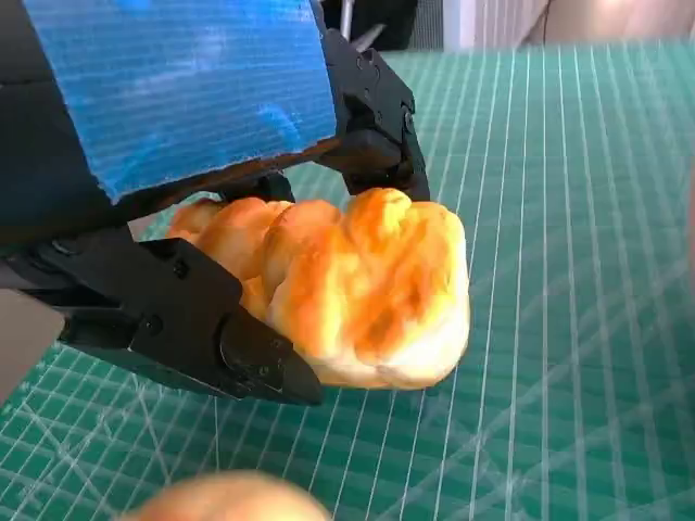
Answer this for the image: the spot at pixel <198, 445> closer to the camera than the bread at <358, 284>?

no

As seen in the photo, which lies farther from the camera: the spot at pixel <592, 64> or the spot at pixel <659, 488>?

The more distant is the spot at pixel <592, 64>.

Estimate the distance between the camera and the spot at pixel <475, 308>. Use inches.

Maybe 6.6 inches.

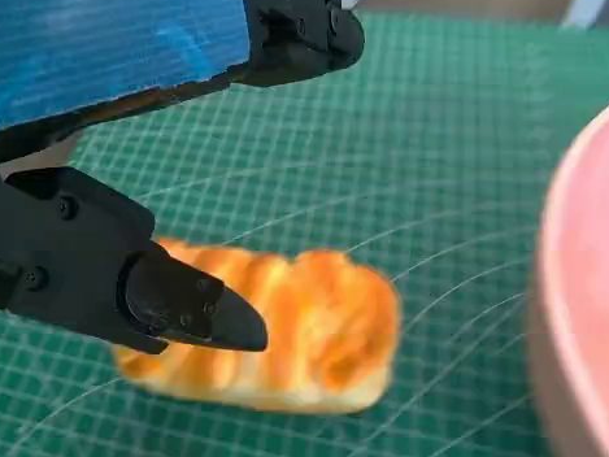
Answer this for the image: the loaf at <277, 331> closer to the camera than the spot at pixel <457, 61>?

yes

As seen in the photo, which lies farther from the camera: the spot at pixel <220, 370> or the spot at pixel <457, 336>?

The more distant is the spot at pixel <457, 336>.

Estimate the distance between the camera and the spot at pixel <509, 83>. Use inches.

Maybe 12.3 inches.

